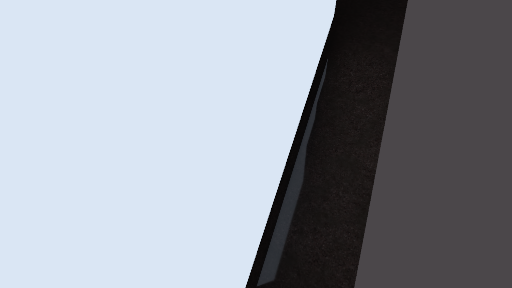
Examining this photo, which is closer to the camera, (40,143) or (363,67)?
(40,143)

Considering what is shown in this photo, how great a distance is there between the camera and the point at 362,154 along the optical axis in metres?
2.92

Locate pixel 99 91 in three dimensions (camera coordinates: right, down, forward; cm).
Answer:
(-23.3, -7.8, 40.2)

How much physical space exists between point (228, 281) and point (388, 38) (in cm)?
351.1

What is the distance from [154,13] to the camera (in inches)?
18.39

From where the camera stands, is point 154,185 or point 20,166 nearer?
point 20,166

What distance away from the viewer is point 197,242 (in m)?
0.94

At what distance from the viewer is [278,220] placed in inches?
107.52

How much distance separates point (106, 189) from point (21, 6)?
0.29 metres

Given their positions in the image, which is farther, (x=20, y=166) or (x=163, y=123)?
(x=163, y=123)

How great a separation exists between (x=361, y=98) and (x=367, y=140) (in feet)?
1.82

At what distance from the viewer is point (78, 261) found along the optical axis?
0.45 metres

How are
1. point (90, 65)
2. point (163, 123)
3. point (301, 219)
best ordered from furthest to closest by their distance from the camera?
point (301, 219)
point (163, 123)
point (90, 65)

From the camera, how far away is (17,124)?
309mm

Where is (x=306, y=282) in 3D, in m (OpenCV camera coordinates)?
(0.461, 1.265, 2.465)

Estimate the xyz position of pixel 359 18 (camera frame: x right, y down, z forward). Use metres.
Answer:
(1.442, -1.749, 3.761)

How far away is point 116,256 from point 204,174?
35.2 cm

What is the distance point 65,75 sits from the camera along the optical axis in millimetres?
347

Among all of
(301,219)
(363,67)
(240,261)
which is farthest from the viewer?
(363,67)

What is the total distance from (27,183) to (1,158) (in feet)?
0.16

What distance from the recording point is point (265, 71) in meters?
1.19

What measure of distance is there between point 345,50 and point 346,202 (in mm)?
2018

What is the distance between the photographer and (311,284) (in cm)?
245.3
